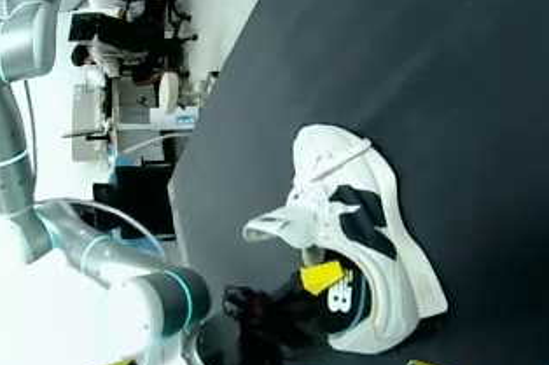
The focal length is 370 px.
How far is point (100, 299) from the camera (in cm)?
300.5
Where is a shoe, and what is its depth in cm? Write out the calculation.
Location: (340, 210)
Edges: (295, 174), (417, 325)
Size in pixels = √((417 - 295)² + (325 - 174)²) = 194 px
Real size ≈ 20.5 cm
Depth = focal length · real size / size in pixels = 370 · 20.5 / 194 = 39.1 cm
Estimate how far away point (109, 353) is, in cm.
288.0
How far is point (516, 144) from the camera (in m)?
0.266
